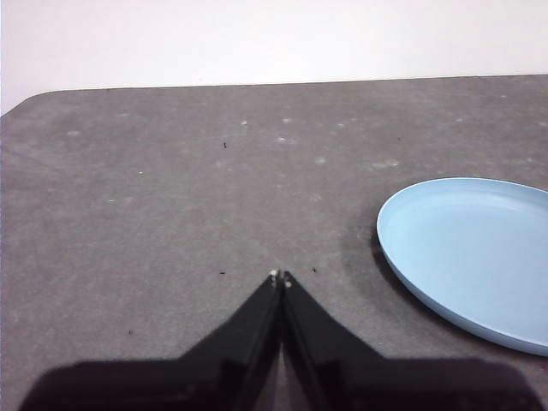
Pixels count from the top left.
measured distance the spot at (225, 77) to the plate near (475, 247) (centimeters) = 56.1
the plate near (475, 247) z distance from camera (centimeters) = 32.8
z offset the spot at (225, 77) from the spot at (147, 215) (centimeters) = 36.1
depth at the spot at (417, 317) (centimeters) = 27.1
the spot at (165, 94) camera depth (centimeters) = 68.9
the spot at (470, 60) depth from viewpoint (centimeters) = 77.0
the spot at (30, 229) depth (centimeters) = 35.5
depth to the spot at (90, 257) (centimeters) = 32.3
